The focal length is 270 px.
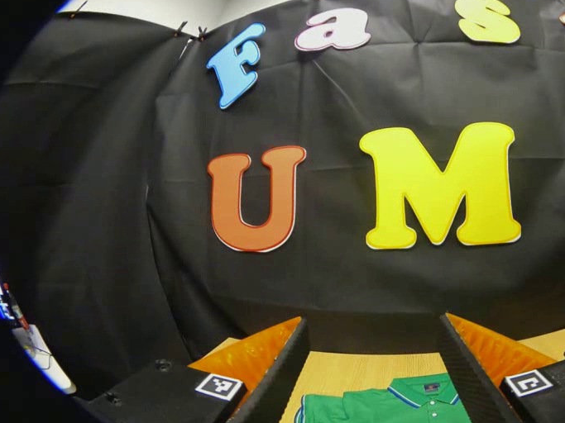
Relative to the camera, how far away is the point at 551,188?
0.340 meters

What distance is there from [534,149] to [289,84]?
2.145ft

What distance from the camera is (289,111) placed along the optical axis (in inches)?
26.05

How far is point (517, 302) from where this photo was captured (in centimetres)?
38.6

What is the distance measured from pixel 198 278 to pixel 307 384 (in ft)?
1.510

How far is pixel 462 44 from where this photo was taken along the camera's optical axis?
0.430 metres

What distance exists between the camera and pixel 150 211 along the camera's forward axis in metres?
0.824

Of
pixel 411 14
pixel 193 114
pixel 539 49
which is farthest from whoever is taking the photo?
pixel 193 114

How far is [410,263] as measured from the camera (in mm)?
492

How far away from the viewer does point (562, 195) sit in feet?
1.052

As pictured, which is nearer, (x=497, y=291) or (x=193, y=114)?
(x=497, y=291)

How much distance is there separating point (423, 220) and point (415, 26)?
619mm

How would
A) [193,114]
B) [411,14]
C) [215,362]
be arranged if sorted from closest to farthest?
[215,362], [411,14], [193,114]

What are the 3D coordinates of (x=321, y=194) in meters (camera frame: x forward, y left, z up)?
(0.593, -0.087, 0.043)

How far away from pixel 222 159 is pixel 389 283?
22.90 inches

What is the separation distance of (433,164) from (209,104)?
0.725 m

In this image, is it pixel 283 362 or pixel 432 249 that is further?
pixel 432 249

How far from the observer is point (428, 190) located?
0.468 metres

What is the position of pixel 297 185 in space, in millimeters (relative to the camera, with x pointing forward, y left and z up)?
(625, -34, 69)

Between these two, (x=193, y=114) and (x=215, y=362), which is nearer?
(x=215, y=362)

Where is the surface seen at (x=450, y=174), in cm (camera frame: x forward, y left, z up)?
(44.5, -33.0, 8.7)

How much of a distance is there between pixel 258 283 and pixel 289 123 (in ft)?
1.550

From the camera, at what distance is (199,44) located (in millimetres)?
895
